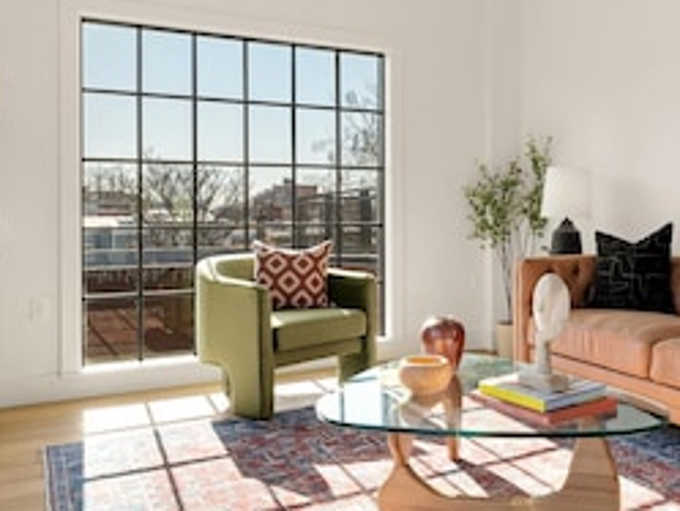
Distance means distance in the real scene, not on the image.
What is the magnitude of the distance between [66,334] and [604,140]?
10.9 feet

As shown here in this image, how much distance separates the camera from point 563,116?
17.0 feet

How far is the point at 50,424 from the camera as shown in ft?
14.1

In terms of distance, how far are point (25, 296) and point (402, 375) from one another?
294 cm

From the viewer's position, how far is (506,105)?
5677 mm

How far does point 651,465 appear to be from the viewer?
3027mm

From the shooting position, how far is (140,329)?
5153 mm

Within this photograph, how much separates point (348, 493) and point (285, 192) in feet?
9.02

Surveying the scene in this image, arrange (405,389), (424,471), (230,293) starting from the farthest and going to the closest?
(230,293) → (424,471) → (405,389)

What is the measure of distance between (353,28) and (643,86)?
198cm

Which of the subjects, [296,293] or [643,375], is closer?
[643,375]

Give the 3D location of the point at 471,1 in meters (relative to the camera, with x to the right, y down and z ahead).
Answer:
(0.97, -1.86, 5.63)

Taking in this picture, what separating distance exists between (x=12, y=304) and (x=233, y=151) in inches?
58.4

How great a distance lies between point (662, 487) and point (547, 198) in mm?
2220

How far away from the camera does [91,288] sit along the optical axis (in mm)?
5104

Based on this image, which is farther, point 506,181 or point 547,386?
point 506,181

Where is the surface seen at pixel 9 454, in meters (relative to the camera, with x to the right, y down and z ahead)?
(-1.34, 0.83, 3.82)

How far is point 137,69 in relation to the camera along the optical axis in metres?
5.09

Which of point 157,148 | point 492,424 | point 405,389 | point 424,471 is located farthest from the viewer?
point 157,148

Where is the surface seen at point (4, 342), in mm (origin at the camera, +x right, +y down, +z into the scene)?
(-1694, 446, 4725)

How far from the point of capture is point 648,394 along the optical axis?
321 centimetres

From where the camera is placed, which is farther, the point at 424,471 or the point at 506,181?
the point at 506,181

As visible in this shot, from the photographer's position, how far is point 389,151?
5.50m
